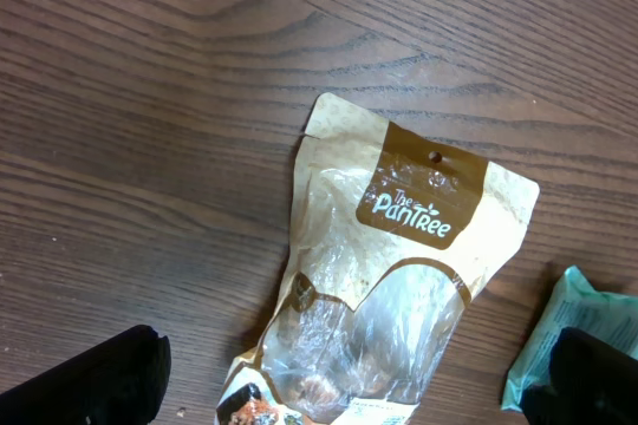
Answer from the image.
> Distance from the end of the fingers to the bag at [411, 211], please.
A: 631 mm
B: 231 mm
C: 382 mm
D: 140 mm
D
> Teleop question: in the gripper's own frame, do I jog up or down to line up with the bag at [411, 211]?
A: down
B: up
A
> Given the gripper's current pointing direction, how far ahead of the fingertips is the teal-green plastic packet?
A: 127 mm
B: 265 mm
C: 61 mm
A
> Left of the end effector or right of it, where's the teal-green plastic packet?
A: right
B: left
A
